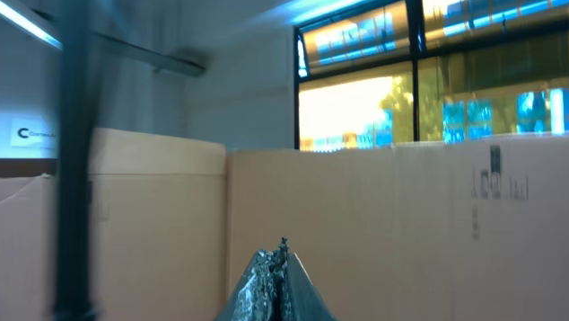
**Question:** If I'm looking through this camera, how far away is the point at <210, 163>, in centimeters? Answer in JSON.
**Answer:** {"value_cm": 127.1}

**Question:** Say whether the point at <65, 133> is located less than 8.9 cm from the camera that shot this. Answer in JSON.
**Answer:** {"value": false}

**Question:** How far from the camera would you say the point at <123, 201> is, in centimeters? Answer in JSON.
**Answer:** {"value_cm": 95.3}

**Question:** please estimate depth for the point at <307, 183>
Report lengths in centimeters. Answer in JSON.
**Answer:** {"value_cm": 101.8}

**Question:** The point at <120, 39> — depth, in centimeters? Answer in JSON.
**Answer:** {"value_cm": 362.6}

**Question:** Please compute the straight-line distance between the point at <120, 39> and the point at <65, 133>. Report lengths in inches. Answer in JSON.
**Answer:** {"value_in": 168.3}

